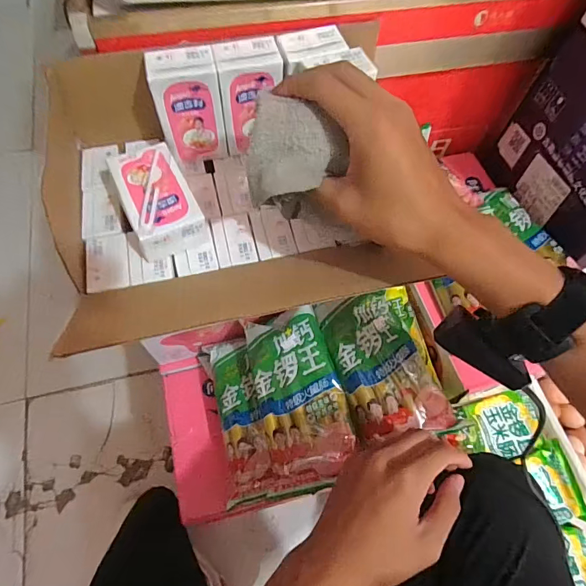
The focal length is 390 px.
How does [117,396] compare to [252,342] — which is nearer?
[252,342]

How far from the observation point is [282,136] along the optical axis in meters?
0.267

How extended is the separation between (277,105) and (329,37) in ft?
0.638

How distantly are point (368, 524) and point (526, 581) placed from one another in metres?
0.326

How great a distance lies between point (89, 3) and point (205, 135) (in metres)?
0.159

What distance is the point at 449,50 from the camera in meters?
0.465

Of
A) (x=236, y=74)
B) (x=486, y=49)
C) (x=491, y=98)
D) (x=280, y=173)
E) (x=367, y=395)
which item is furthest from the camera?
(x=491, y=98)

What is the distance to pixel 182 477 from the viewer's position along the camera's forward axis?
508mm

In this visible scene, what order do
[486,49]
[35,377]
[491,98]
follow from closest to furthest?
[486,49] → [491,98] → [35,377]

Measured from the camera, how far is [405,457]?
0.296 meters

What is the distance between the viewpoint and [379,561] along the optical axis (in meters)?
0.271

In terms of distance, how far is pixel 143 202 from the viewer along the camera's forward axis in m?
0.373

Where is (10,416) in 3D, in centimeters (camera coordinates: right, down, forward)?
(-62.9, 27.5, 85.2)

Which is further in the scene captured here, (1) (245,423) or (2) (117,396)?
(2) (117,396)

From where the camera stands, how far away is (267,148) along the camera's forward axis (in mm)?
271

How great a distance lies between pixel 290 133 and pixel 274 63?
0.167m

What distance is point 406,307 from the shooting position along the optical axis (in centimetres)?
50.0

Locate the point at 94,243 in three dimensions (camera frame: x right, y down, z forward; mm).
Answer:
(-203, -51, 398)

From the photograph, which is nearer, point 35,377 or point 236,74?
point 236,74

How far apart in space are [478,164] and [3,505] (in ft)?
3.628

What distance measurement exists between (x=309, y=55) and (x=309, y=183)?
0.606 feet

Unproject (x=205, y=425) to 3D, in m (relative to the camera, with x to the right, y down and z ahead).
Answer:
(-0.124, 0.187, 0.545)

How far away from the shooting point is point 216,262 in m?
0.398
